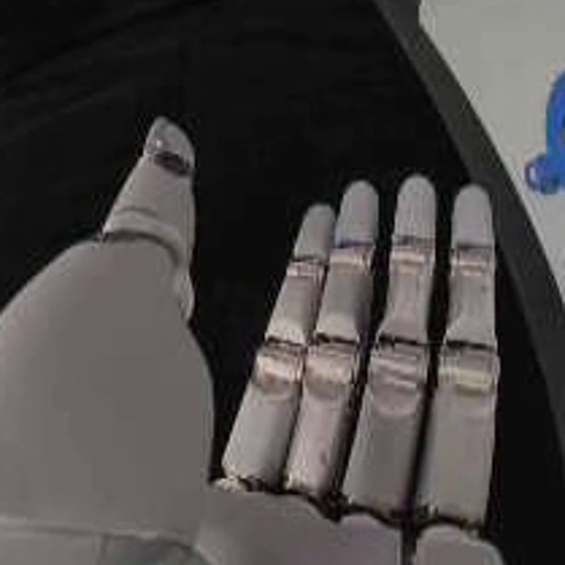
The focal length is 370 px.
**Question:** So how far away from us is the spot at pixel x=379, y=20 in this picture?
A) 1.523 m
B) 2.239 m
C) 3.292 m
D) 1.036 m
**Answer:** D)

**Question:** Quick one: depth of the spot at pixel x=366, y=90?
A) 0.099 m
B) 0.449 m
C) 0.958 m
D) 0.211 m
**Answer:** C)

**Question:** What's the depth to the spot at pixel x=268, y=182?
A) 1.795 m
B) 0.871 m
**Answer:** B)

**Question:** Measure the spot at pixel x=379, y=20 to the spot at pixel x=160, y=33, straight line.
A) 0.189 m
B) 1.491 m
C) 0.376 m
D) 0.749 m
**Answer:** D)

**Question:** Give me the depth of the spot at pixel x=74, y=147.
A) 0.995 m
B) 4.622 m
C) 2.144 m
**Answer:** A)

